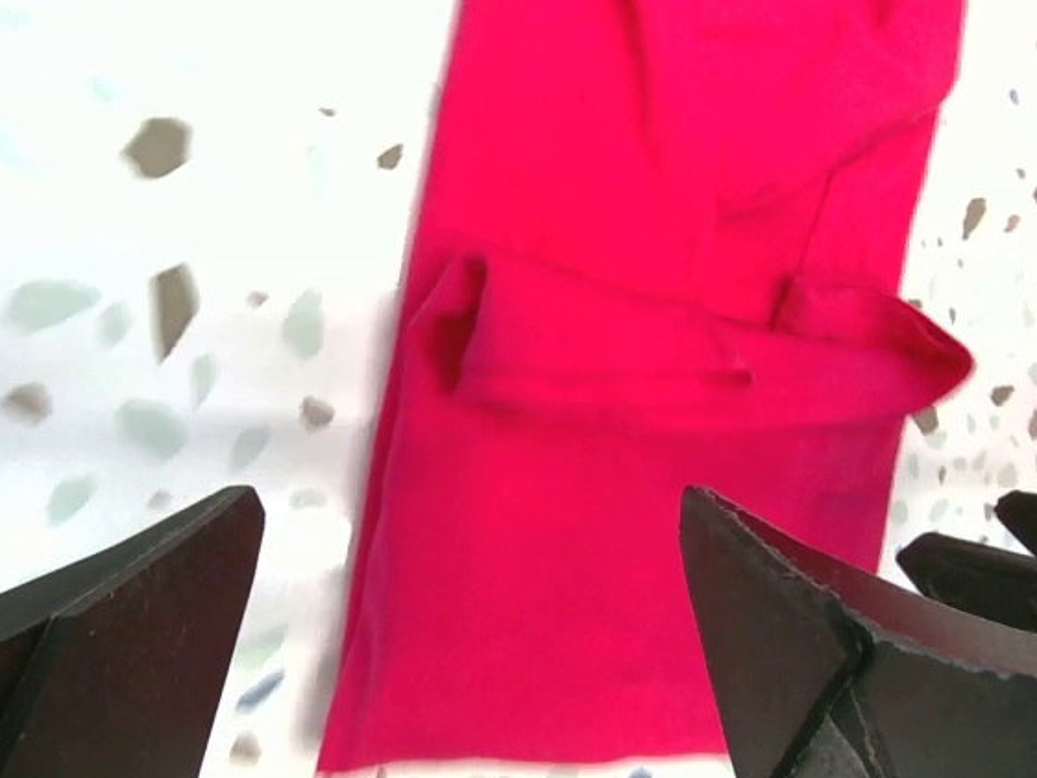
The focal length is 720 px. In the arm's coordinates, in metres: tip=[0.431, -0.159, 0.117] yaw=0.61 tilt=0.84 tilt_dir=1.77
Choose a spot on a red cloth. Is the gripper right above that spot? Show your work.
Red cloth: pixel (686, 122)
Going straight down, the gripper lands at: (358, 431)
Offset right in the image ≈ 0.119 m
Offset up in the image ≈ 0.109 m
Image right, in the arm's axes = (cos(yaw), sin(yaw)) = (cos(0.61), sin(0.61)) = (0.820, 0.573)
Image up, in the arm's axes = (-sin(yaw), cos(yaw)) = (-0.573, 0.820)
Move = offset right * image right + offset up * image up = 0.119 * (0.820, 0.573) + 0.109 * (-0.573, 0.820) = (0.035, 0.158) m
New position = tip + move = (0.431, -0.159) + (0.035, 0.158) = (0.466, -0.001) m
Length of the move = sqrt(0.035^2 + 0.158^2) = 0.162 m
Lined up (within 0.02 m)? 0.162 >= 0.02, so no
